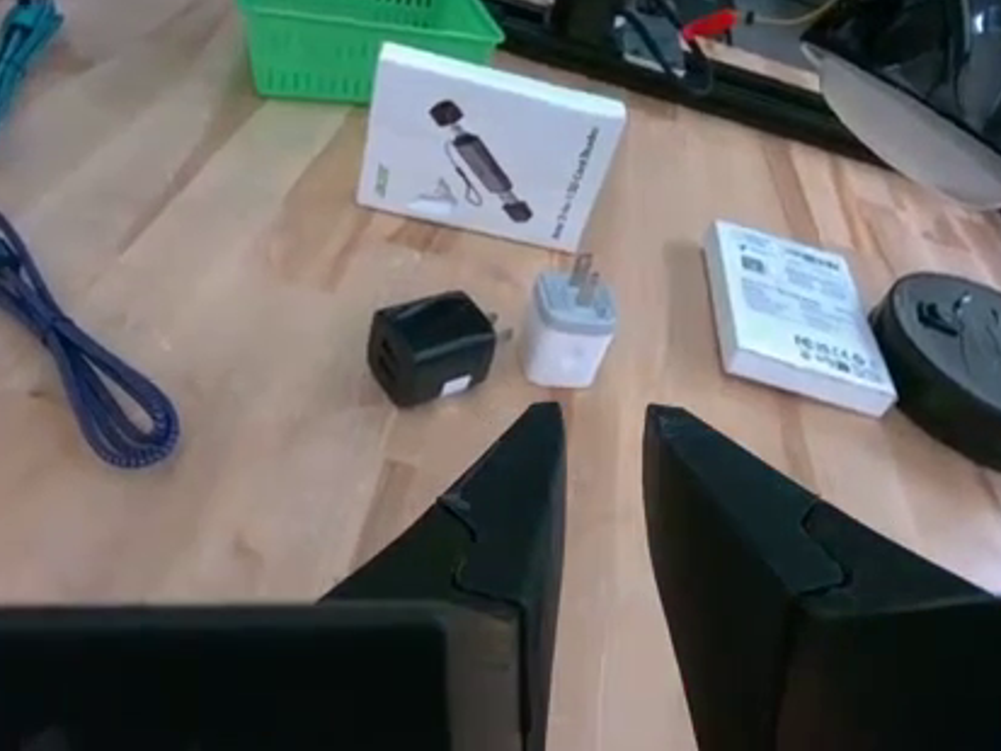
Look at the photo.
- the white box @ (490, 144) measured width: 11 cm.
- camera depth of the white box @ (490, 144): 38 cm.
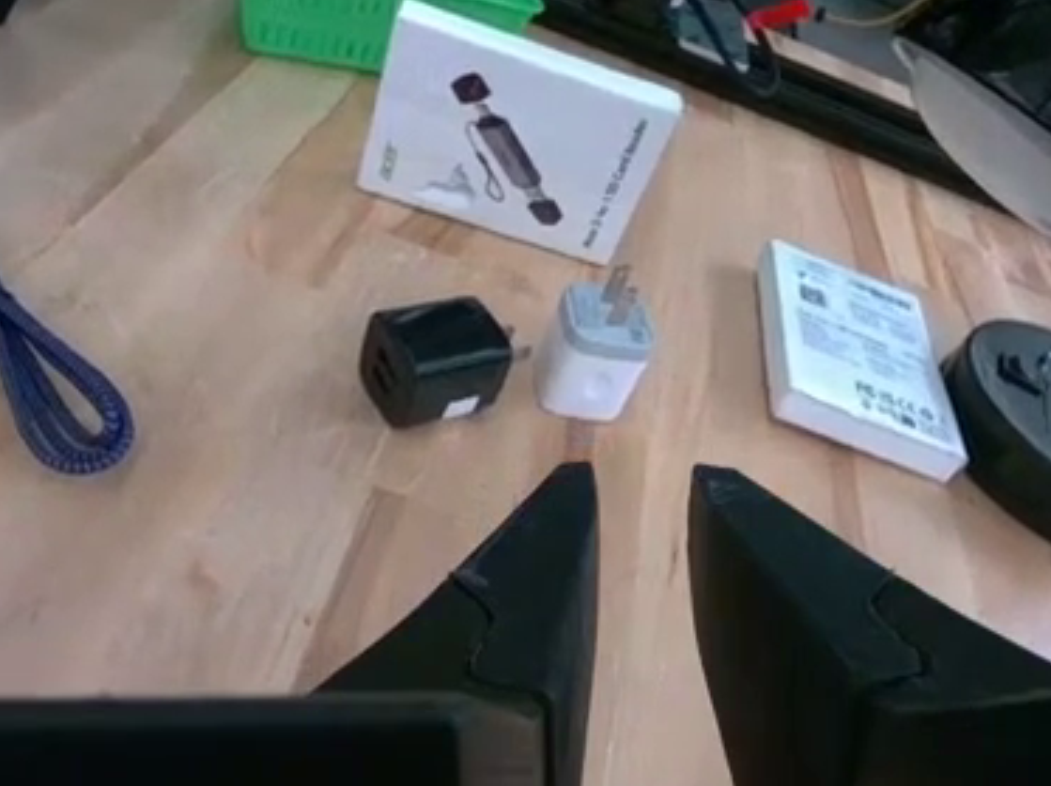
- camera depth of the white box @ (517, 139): 37 cm.
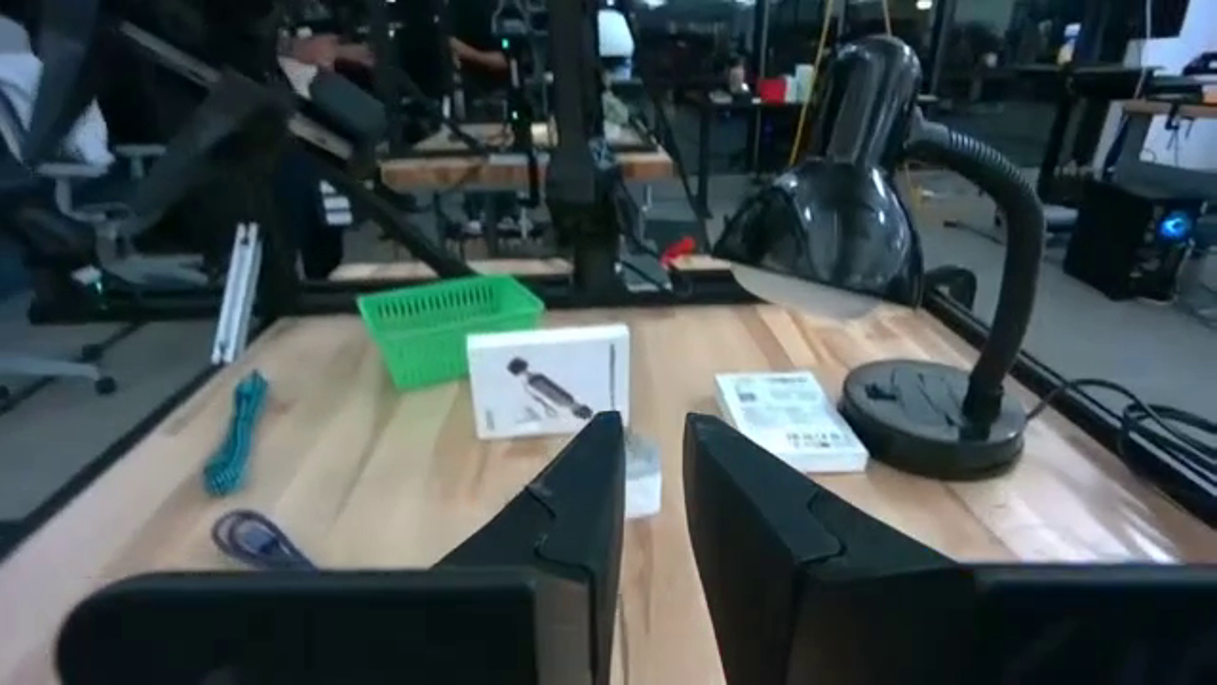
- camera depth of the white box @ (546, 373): 45 cm.
